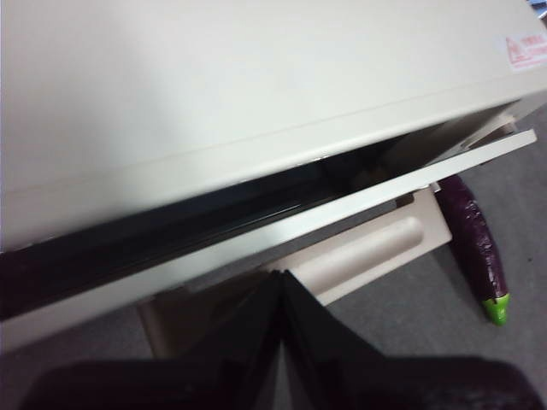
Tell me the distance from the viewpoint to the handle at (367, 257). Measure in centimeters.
16.5
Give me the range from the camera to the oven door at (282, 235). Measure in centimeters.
12.6
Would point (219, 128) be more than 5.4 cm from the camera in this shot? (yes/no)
Yes.
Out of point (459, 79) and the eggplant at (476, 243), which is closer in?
point (459, 79)
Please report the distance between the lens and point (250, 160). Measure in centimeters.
12.4
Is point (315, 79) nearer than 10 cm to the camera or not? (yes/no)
No.
